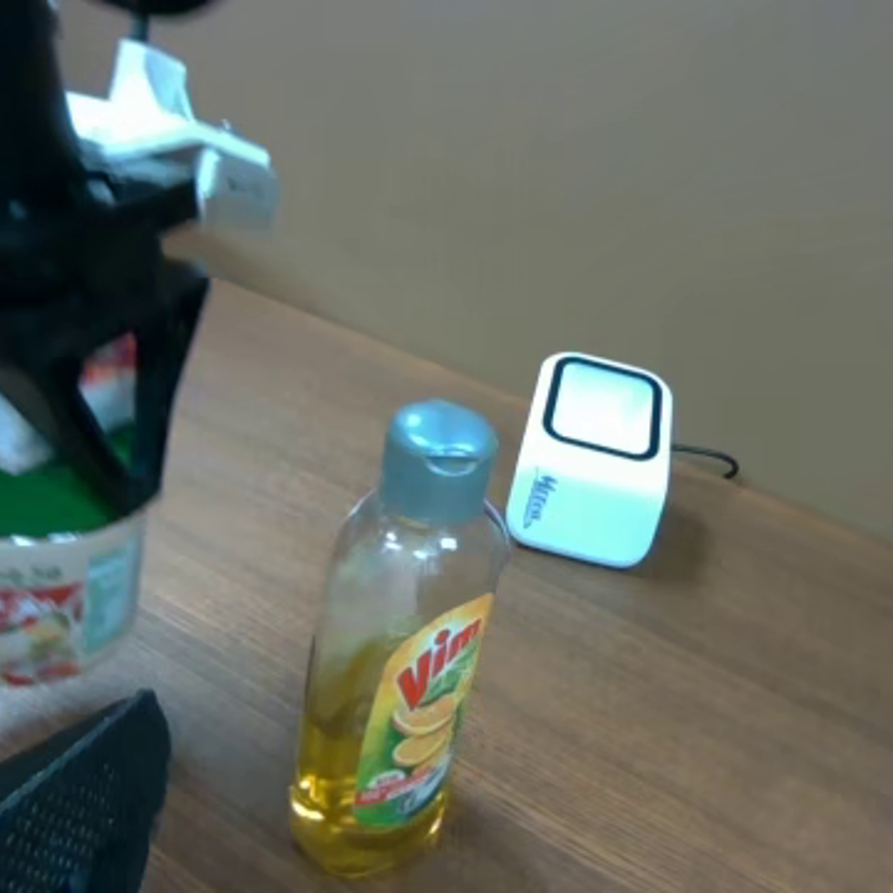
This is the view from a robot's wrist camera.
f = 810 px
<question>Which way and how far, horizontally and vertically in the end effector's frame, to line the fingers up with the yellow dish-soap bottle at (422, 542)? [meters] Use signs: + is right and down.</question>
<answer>-0.038, 0.048</answer>
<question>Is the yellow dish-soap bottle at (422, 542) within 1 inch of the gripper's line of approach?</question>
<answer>no</answer>
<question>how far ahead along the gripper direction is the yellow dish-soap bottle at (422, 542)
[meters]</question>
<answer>0.122</answer>
